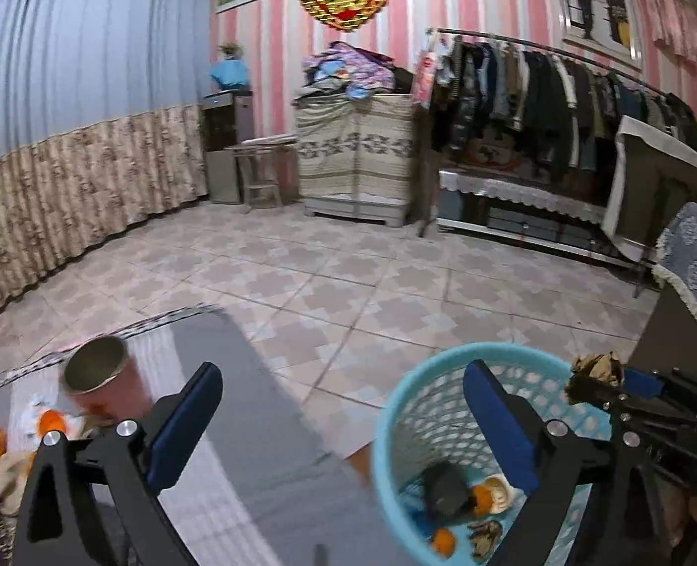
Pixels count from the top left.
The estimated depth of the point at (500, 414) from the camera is 79 mm.
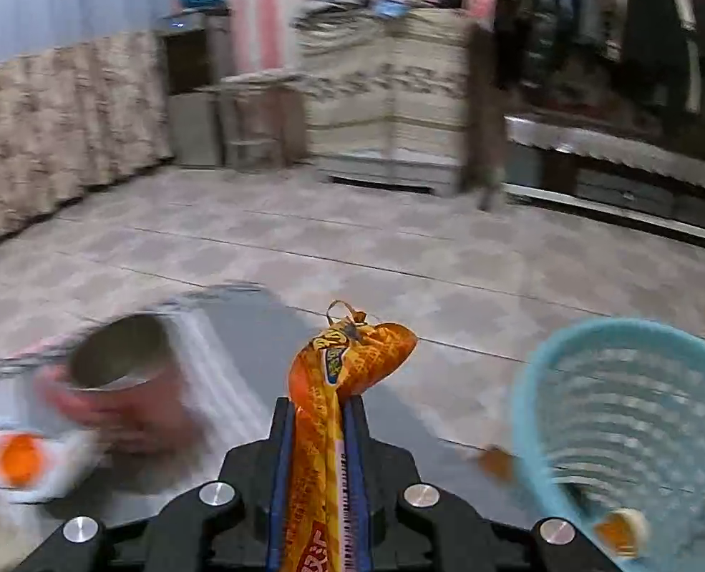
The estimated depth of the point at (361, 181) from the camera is 2150 mm.
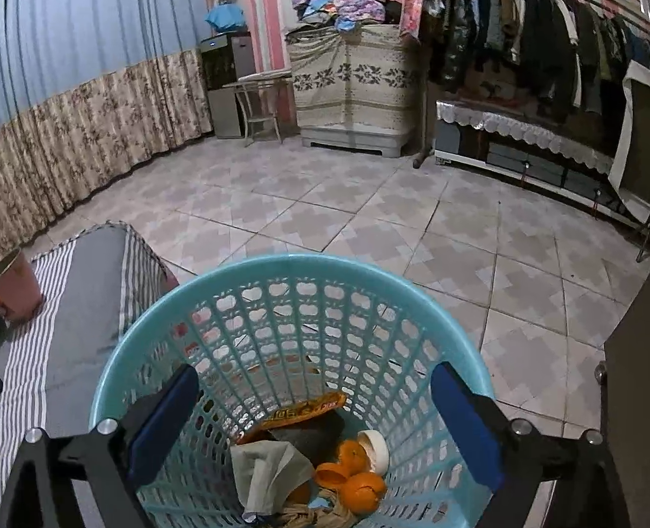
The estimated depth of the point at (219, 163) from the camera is 1984 mm.
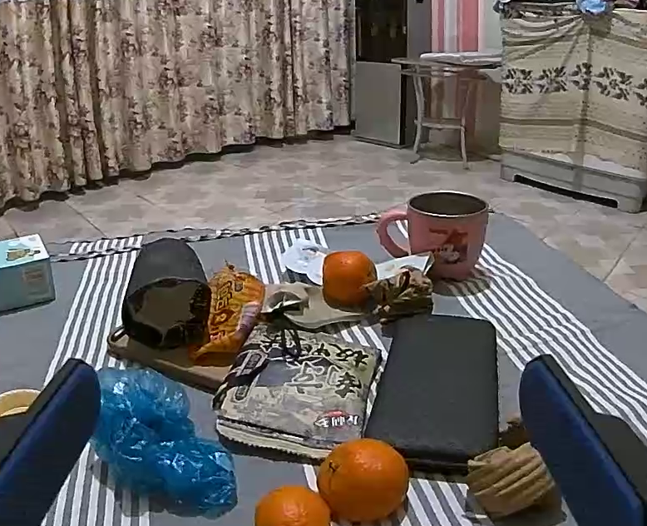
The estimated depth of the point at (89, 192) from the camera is 2304 mm.
